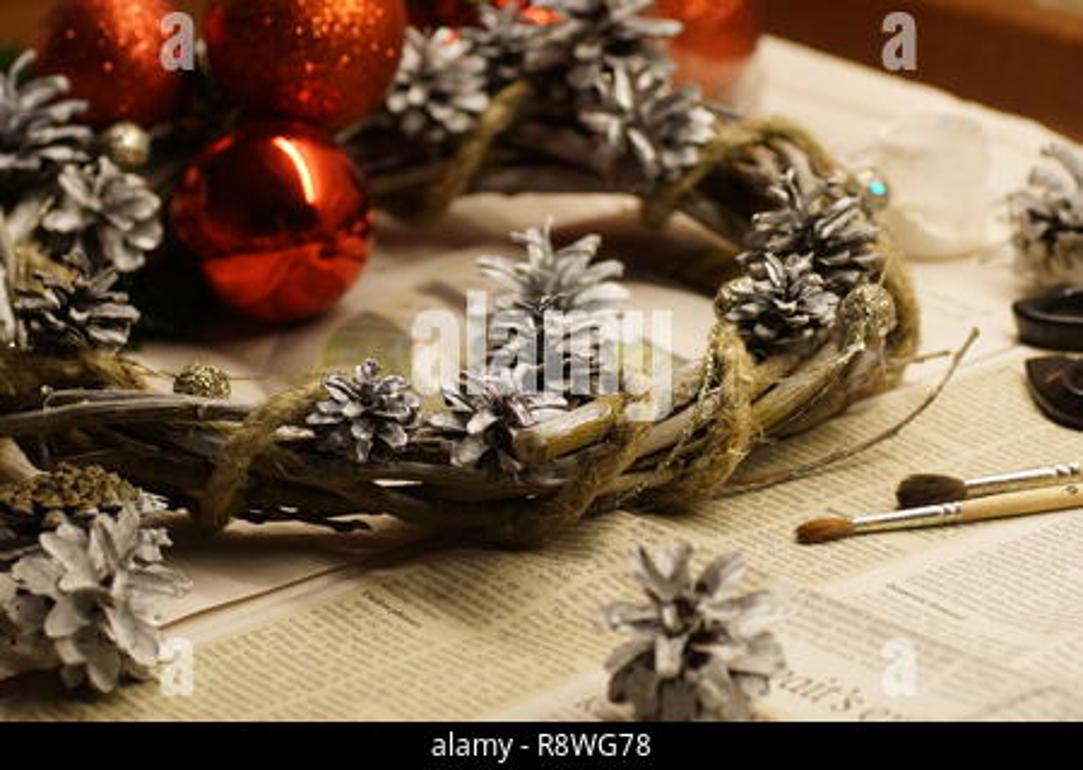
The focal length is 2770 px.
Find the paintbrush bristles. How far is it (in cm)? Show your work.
Pixel: (930, 492)
Edge pixels: (896, 494), (966, 487)
Apparent size = sqrt((966 - 896)^2 + (494 - 487)^2) = 70 px
True size ≈ 1.9 cm
Depth = focal length * true size / apparent size = 2770 * 1.9 / 70 = 75.2 cm
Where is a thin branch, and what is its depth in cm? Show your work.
Pixel: (865, 443)
Edge pixels: (720, 496), (978, 335)
Apparent size = sqrt((978 - 720)^2 + (496 - 335)^2) = 304 px
True size ≈ 8.5 cm
Depth = focal length * true size / apparent size = 2770 * 8.5 / 304 = 77.5 cm
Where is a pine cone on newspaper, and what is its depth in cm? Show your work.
Pixel: (691, 641)
Edge pixels: (663, 549), (718, 720)
Apparent size = sqrt((718 - 663)^2 + (720 - 549)^2) = 180 px
True size ≈ 4.2 cm
Depth = focal length * true size / apparent size = 2770 * 4.2 / 180 = 64.6 cm
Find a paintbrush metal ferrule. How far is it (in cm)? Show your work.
Pixel: (910, 518)
Edge pixels: (853, 523), (961, 511)
Apparent size = sqrt((961 - 853)^2 + (523 - 511)^2) = 109 px
True size ≈ 2.9 cm
Depth = focal length * true size / apparent size = 2770 * 2.9 / 109 = 73.7 cm
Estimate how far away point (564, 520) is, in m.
0.73
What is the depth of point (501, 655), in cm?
69.2
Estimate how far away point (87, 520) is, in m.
0.69
